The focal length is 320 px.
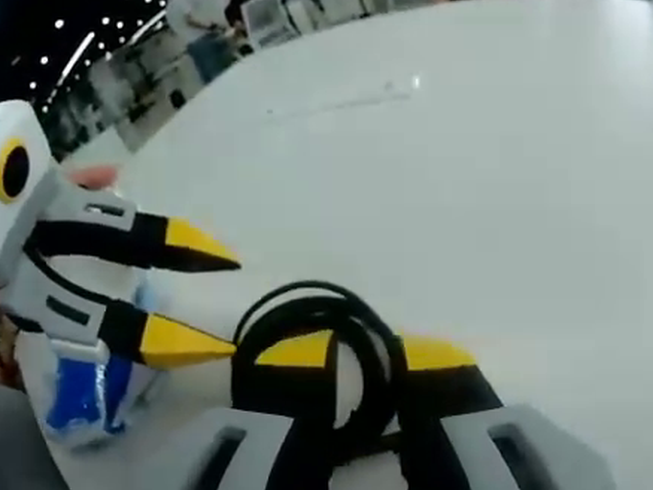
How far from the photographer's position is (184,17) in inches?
102.35

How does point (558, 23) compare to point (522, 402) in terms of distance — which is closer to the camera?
point (522, 402)

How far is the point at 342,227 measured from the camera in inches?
9.61

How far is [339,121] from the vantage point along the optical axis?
0.361m

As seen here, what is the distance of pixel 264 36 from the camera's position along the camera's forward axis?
2371 mm

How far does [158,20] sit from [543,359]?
20.676ft

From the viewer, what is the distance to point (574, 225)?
15.7 centimetres

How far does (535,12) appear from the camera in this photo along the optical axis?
1.370 feet

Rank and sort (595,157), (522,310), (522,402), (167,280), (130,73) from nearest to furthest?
(522,402), (522,310), (595,157), (167,280), (130,73)

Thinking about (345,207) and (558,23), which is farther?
(558,23)

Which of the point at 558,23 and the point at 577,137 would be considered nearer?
the point at 577,137

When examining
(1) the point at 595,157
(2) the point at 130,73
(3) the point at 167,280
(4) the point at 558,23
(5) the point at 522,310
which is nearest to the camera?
(5) the point at 522,310

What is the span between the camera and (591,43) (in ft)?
0.897

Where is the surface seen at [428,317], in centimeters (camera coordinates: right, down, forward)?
(5.6, 4.3, 17.0)

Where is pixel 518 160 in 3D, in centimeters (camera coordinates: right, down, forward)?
(15.1, -6.4, 21.1)

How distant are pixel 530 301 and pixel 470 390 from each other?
0.106 meters

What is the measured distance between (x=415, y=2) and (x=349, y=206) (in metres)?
2.957

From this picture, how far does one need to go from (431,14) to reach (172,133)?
0.714 m

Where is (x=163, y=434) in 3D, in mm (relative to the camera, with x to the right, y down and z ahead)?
(-122, 143, 180)

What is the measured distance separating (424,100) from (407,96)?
2.8cm

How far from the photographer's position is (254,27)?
2.253 meters

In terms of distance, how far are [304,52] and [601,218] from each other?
777 mm

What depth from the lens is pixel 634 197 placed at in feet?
0.462
